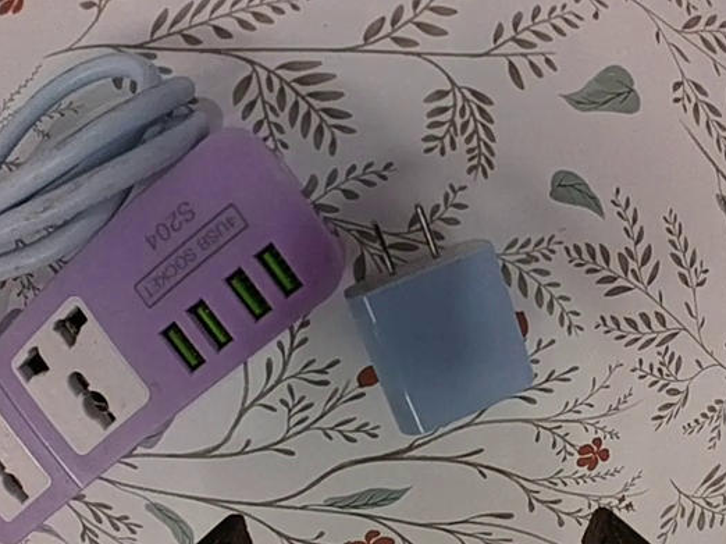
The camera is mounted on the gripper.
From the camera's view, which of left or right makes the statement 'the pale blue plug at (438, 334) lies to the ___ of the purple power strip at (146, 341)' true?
Right.
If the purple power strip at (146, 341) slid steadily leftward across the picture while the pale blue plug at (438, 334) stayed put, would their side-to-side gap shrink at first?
No.
